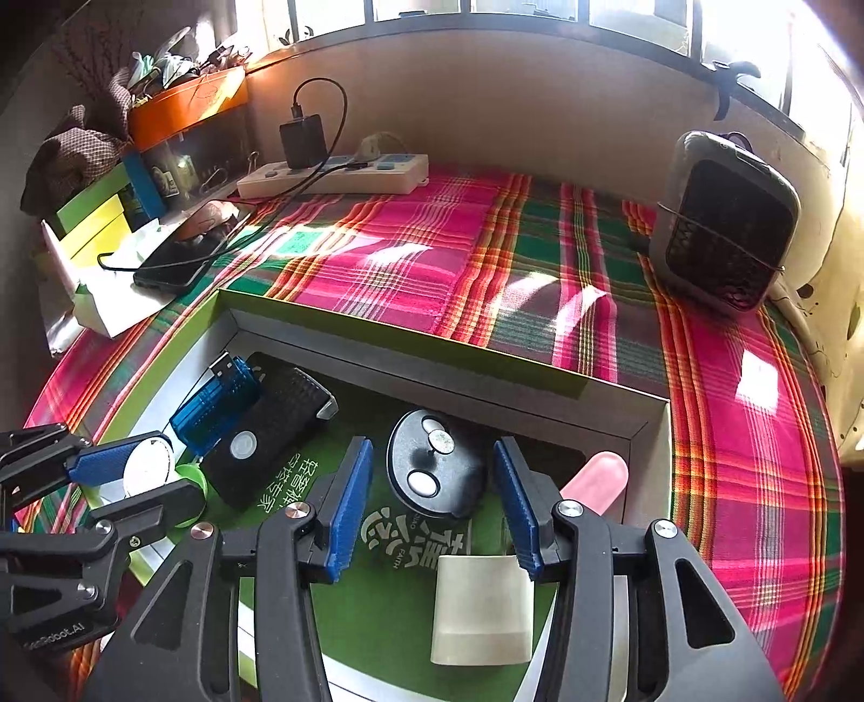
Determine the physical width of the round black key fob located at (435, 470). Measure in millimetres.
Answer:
38
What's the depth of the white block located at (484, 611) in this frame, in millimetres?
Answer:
82
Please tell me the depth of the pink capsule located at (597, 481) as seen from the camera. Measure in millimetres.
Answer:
101
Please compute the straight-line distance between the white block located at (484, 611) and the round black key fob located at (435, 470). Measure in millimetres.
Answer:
53
